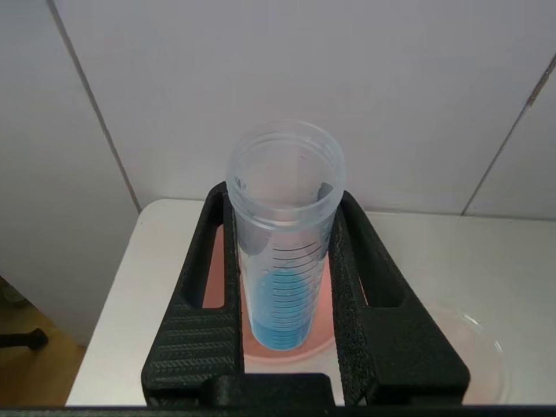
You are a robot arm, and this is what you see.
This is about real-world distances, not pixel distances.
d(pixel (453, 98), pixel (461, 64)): 3.3 centimeters
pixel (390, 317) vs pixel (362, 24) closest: pixel (390, 317)
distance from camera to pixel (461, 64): 31.5 centimeters
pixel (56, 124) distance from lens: 38.6 centimeters
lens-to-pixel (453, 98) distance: 34.0 centimeters
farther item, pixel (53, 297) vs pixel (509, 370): pixel (53, 297)
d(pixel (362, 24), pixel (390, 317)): 27.4 centimeters
